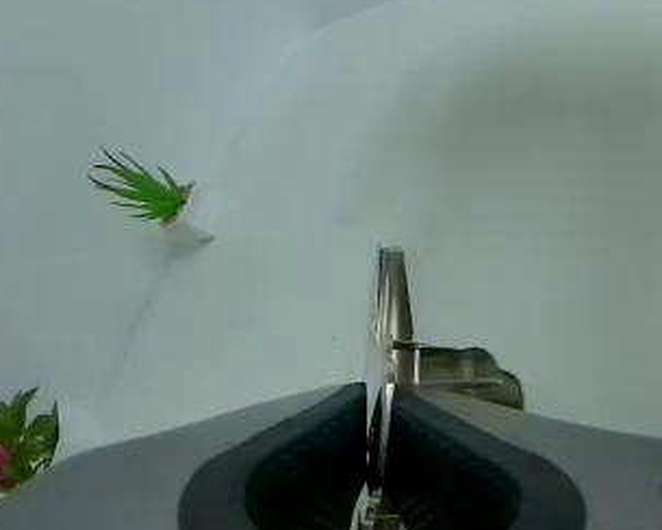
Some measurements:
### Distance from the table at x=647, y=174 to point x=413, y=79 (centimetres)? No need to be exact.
Best guess: 21 centimetres.

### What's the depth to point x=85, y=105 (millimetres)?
Point x=85, y=105 sits about 308 millimetres away.

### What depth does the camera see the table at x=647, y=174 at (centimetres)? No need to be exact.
About 12 centimetres.

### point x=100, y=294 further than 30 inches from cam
Nope

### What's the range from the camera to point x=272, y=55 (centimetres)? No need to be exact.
45 centimetres or so.

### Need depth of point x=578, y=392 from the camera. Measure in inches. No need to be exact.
It's about 4 inches away.

